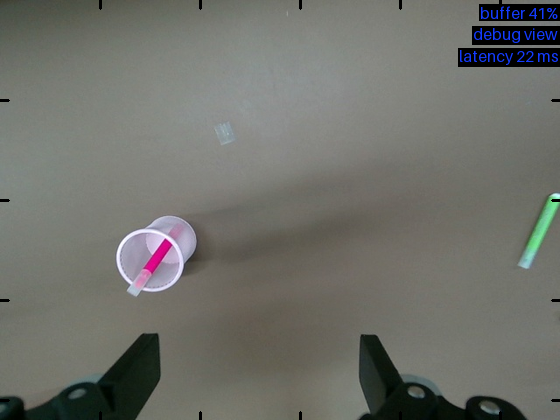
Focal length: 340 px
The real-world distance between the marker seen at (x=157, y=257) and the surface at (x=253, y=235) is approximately 5.9 inches.
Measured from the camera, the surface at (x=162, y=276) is 19.9 inches away.
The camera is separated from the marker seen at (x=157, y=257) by 19.3 inches.
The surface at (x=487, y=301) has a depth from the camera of 23.2 inches.
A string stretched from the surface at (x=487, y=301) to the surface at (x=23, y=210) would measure 31.1 inches.
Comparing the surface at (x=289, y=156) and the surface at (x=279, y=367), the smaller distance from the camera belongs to the surface at (x=289, y=156).
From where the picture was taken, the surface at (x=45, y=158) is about 20.3 inches away.
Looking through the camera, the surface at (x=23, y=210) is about 21.0 inches away.
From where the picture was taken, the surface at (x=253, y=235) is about 21.7 inches away.
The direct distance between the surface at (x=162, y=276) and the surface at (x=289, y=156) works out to 10.4 inches.
